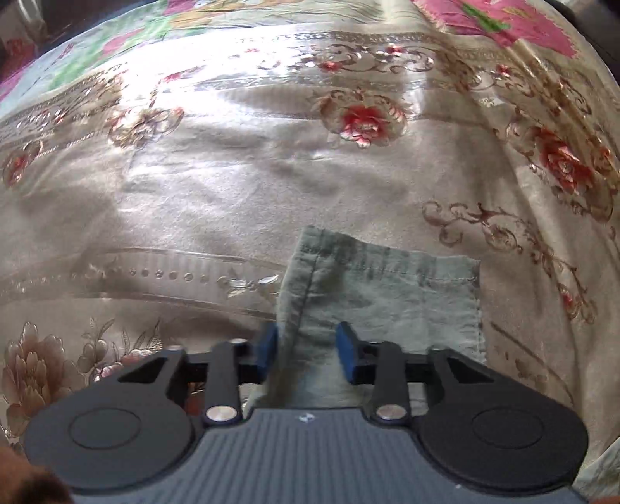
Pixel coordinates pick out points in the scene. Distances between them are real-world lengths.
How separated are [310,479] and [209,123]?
23.5cm

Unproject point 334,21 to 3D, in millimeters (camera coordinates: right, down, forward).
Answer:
(40, -332, 297)

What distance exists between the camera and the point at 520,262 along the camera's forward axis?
0.542ft

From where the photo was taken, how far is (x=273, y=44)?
264 mm

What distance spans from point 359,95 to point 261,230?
0.162 metres

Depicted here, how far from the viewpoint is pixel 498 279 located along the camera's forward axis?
15.8 centimetres

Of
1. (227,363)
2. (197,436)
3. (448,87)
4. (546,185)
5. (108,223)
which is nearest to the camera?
(197,436)

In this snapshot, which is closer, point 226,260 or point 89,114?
point 226,260

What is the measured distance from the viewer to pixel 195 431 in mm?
47

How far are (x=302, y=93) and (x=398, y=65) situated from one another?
0.406ft

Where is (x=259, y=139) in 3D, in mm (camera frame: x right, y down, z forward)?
(-34, -89, 197)

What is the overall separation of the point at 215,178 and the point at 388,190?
116 millimetres

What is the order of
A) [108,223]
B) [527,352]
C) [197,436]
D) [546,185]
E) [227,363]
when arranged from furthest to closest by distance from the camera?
[546,185], [108,223], [527,352], [227,363], [197,436]

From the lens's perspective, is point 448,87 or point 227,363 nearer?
point 227,363

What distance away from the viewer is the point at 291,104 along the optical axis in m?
0.217

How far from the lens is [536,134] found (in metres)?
0.225

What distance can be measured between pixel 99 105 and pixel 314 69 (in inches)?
9.49

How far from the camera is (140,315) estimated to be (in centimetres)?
14.0

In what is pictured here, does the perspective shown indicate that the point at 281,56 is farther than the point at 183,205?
Yes

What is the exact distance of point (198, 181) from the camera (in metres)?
0.179

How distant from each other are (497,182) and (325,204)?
15.3 cm

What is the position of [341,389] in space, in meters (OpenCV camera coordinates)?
(0.017, 0.061, 0.127)

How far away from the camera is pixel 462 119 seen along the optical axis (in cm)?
22.2
